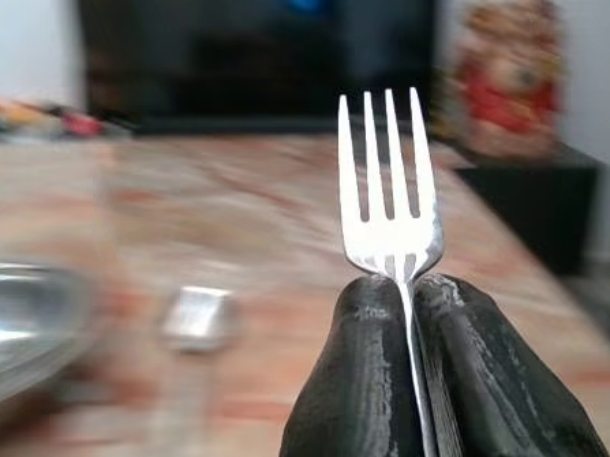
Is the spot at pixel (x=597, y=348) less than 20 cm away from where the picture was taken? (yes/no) no
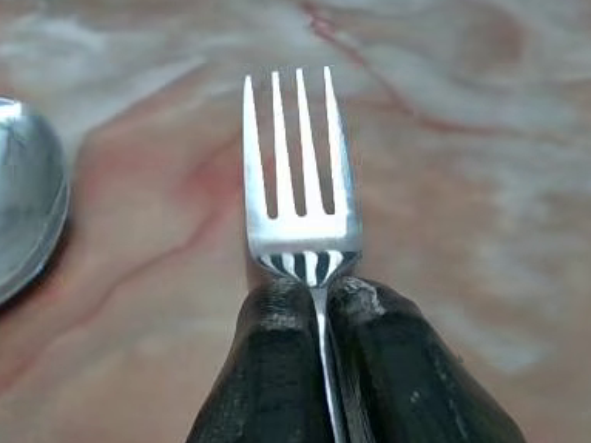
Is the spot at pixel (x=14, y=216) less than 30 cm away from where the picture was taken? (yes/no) yes
